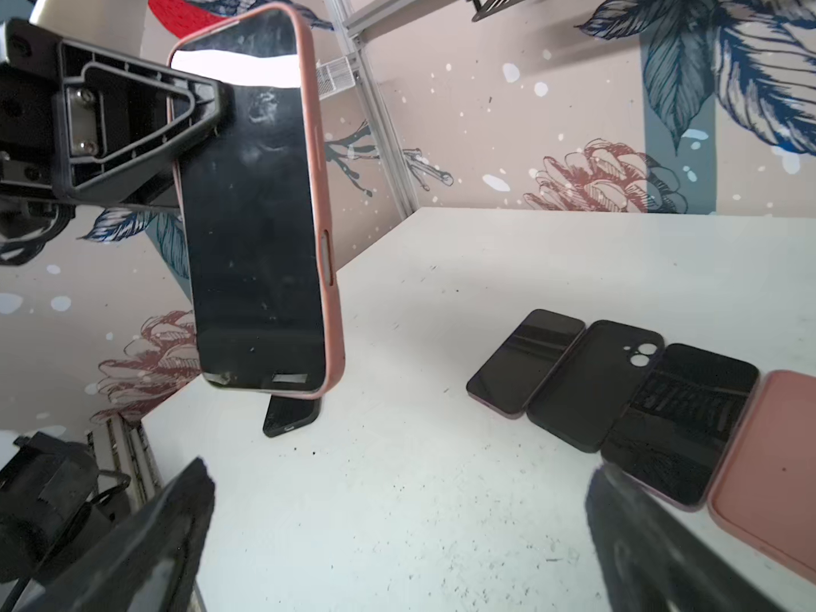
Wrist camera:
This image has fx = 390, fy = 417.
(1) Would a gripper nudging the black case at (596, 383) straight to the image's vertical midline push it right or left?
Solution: Left
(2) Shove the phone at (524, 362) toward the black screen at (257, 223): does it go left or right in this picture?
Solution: Left
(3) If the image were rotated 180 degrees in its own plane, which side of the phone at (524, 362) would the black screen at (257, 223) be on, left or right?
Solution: Right
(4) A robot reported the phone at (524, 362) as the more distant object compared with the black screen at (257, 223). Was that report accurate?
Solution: Yes
